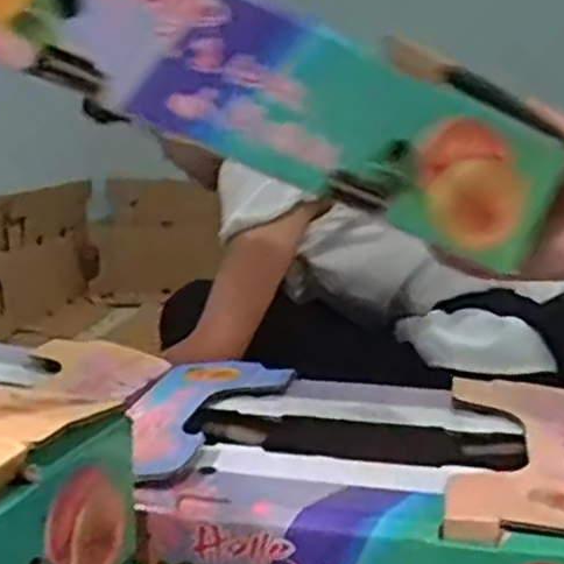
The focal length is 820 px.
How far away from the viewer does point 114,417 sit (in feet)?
1.49

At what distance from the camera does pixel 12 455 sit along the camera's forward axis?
0.37 metres

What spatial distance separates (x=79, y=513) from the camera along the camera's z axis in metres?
0.42

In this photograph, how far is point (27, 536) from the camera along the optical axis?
1.240 ft

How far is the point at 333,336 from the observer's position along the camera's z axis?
3.619 ft

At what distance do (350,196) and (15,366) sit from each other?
457 millimetres

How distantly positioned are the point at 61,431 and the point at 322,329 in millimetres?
715

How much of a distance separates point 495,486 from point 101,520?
0.27m

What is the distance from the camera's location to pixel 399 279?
1012 millimetres

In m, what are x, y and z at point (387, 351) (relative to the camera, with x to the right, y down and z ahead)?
(0.140, 0.092, 1.082)

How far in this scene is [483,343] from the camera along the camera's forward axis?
94.8 cm

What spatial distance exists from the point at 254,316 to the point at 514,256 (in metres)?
0.50

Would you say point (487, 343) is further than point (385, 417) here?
Yes

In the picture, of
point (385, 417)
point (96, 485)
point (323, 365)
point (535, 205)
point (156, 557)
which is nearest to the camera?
point (96, 485)

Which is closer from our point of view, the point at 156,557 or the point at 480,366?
the point at 156,557

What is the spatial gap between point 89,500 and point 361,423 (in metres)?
0.31

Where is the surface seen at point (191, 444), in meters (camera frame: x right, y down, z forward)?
(-0.066, 0.120, 0.606)

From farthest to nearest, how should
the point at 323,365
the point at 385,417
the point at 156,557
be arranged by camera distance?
the point at 323,365
the point at 385,417
the point at 156,557

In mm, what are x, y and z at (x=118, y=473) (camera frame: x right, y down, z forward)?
(-90, 106, 457)

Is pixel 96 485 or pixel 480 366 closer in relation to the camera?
pixel 96 485

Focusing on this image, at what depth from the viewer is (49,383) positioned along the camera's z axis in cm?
78.0

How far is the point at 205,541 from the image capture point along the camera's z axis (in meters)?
0.55

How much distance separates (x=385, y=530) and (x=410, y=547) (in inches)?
0.76
